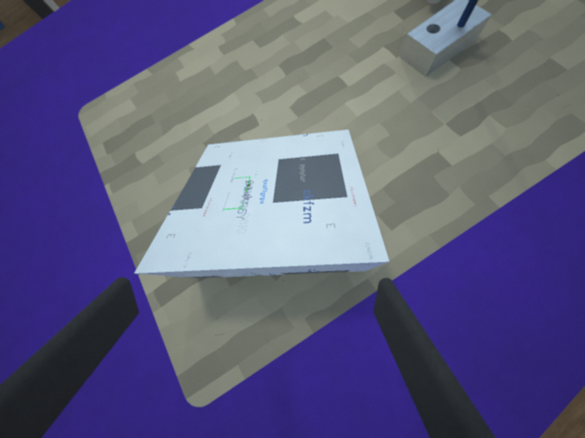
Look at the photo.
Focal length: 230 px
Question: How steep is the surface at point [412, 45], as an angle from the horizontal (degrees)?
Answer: 90

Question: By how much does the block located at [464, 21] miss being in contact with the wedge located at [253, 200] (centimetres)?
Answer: 9.1

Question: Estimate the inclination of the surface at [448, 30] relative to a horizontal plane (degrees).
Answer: 0

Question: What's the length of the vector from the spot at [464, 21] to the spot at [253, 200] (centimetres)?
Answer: 23.8

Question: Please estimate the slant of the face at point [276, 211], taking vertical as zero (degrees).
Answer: 62

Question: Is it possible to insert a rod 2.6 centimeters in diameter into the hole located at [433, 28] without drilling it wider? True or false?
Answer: False.

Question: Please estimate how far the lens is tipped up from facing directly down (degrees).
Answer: 18

